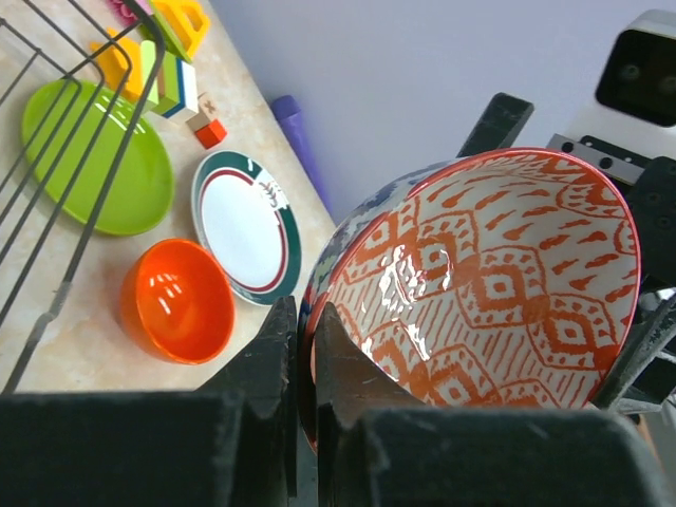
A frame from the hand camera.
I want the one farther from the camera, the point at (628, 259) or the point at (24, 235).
The point at (24, 235)
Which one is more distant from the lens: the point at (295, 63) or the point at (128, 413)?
The point at (295, 63)
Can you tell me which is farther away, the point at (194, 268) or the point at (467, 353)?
The point at (194, 268)
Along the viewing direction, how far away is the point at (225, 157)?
0.558 metres
